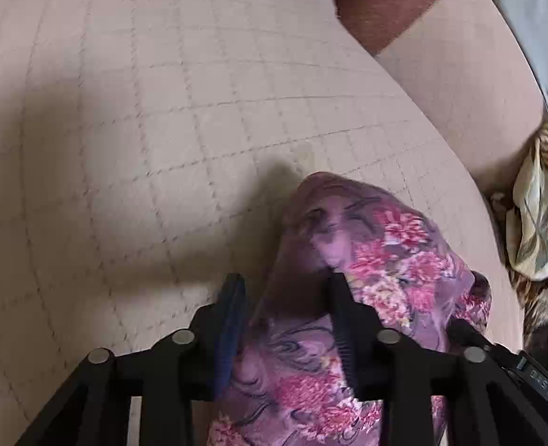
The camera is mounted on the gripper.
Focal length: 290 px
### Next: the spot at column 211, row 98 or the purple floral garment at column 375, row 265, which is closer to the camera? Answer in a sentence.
The purple floral garment at column 375, row 265 is closest.

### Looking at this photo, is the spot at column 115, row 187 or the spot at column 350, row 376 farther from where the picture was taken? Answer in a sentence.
The spot at column 115, row 187 is farther.

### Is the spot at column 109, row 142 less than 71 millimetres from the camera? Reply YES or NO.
NO

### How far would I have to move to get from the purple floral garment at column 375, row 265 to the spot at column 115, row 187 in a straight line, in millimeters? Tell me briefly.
Roughly 127 millimetres in a straight line.

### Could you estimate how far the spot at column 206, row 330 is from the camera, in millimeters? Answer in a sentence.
It's roughly 85 millimetres from the lens.

